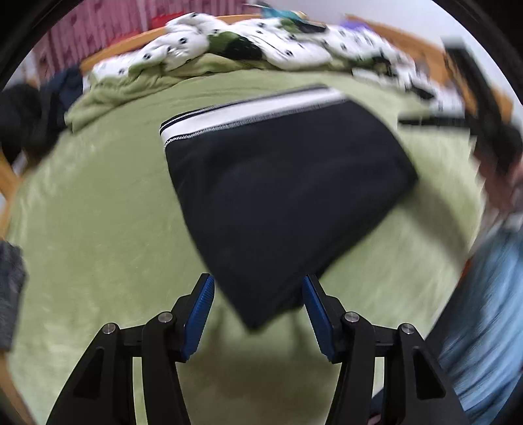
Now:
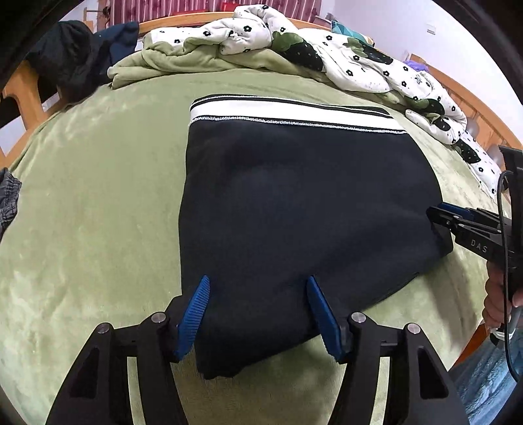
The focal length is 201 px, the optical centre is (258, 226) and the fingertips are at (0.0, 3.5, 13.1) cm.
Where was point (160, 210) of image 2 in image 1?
[160, 225]
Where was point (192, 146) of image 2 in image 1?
[175, 163]
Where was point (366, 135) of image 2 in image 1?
[315, 112]
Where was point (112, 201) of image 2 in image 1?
[116, 232]
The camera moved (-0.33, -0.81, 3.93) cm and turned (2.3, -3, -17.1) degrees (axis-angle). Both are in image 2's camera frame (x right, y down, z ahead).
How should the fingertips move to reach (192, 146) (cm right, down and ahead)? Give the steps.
In image 1: (175, 163)
Lens distortion: too large to triangulate
Depth ≈ 19.0 cm
Right of the camera ≈ -6.8 cm
Down from the camera ≈ -8.3 cm
Offset = (right, down, depth) - fingertips = (-6.8, -8.3, 19.0) - (0.0, 3.5, 13.1) = (-6.8, -11.8, 5.9) cm
If I closed now, would that point be between the fingertips? no
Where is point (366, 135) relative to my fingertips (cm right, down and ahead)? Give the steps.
In image 1: (315, 112)
Lens distortion: too large to triangulate
Depth ≈ 21.8 cm
Right of the camera ≈ 14.3 cm
Down from the camera ≈ -12.0 cm
Offset = (right, down, depth) - fingertips = (14.3, -12.0, 21.8) - (0.0, 3.5, 13.1) = (14.3, -15.5, 8.7) cm
If I closed now, would that point be between the fingertips? no
